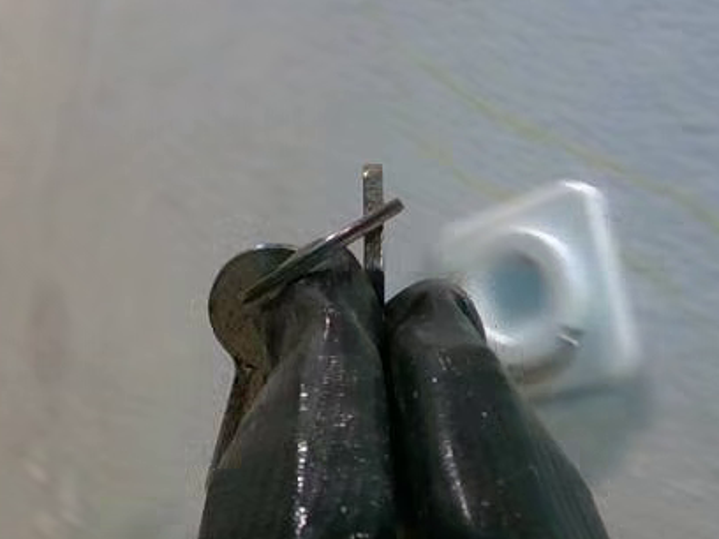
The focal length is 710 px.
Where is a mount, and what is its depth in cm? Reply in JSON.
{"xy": [538, 287], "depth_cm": 14.4}
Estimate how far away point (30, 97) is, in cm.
37.5
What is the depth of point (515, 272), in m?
0.15
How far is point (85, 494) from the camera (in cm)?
30.8
